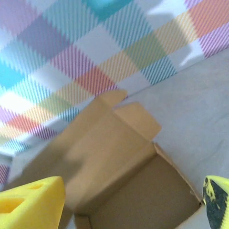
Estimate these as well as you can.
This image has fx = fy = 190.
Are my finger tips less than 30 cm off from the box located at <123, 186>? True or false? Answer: false
